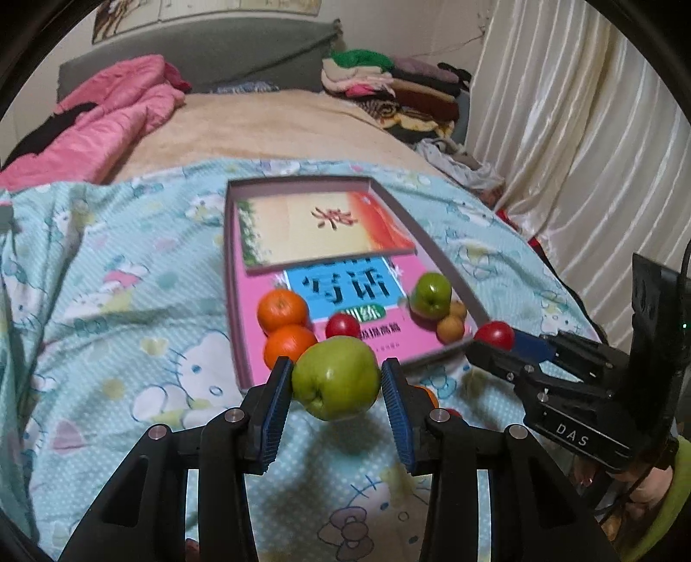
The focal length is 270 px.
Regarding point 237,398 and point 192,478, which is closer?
point 192,478

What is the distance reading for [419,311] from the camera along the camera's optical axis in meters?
0.234

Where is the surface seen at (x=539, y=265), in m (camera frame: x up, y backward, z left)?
(0.056, -0.385, -0.363)

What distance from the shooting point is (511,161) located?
1.253 metres

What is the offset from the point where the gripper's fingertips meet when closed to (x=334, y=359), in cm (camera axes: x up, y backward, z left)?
(0.9, 2.4, 0.2)

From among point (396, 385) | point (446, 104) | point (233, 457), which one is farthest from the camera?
point (446, 104)

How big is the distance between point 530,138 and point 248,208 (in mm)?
1572

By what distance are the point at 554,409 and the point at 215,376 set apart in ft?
0.722

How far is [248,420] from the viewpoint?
0.076m

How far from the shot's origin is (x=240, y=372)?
17.0cm

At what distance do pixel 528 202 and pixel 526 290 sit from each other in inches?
46.83

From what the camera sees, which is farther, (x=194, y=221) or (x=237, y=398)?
(x=194, y=221)

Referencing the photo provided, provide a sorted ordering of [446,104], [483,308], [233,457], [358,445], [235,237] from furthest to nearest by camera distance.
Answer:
1. [446,104]
2. [235,237]
3. [483,308]
4. [358,445]
5. [233,457]

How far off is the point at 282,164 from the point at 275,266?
266mm

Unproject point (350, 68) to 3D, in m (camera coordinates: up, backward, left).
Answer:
(1.415, -1.213, -0.065)

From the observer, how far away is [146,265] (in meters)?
0.225

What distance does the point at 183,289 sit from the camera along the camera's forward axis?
0.214 m

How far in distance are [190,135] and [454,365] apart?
77.2 centimetres

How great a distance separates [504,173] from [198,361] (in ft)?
5.910

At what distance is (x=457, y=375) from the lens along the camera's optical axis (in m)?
0.221

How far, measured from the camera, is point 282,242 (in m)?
0.282

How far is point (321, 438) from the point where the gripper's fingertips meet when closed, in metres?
0.076

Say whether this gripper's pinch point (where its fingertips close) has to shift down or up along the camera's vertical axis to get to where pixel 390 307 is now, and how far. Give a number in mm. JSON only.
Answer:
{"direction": "up", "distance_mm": 24}

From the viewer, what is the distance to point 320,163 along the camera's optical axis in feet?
1.514

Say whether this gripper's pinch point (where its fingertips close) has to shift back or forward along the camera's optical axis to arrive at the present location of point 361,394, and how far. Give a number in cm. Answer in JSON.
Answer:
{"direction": "back", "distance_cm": 2.5}

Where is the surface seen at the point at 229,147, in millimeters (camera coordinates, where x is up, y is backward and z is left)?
(324, -483, 242)

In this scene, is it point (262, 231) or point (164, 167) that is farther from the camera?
point (164, 167)
